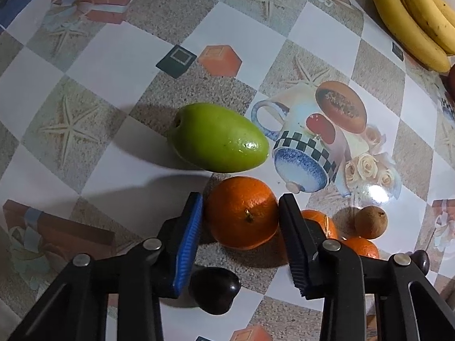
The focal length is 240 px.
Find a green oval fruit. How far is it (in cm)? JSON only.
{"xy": [220, 136], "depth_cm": 12.1}
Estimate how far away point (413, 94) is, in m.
0.214
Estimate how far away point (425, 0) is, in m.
0.187
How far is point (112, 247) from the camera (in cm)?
12.1
